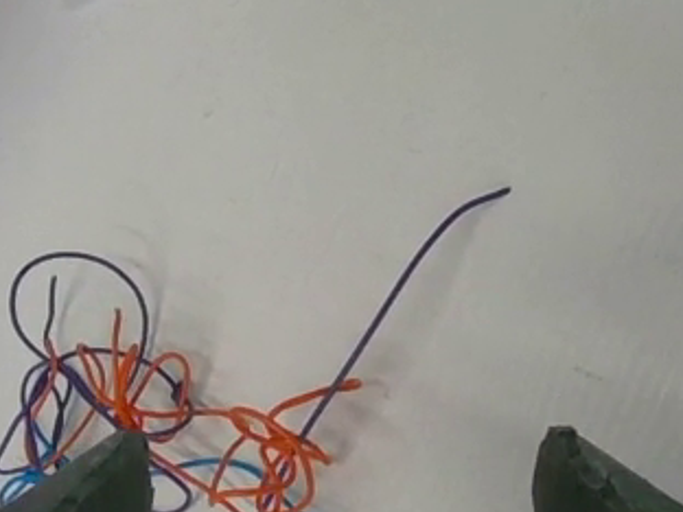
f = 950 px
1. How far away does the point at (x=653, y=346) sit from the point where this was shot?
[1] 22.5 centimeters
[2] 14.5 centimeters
[1]
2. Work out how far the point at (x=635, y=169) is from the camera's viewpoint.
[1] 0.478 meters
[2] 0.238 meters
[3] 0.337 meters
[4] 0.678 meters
[2]
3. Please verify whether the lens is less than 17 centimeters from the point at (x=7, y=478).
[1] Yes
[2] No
[2]
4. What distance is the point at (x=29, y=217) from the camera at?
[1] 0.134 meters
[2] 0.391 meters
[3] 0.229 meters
[2]
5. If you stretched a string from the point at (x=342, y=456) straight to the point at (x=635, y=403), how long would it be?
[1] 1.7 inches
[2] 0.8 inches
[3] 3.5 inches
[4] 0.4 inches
[3]
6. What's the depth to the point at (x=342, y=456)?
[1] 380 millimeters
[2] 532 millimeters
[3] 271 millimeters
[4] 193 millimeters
[3]
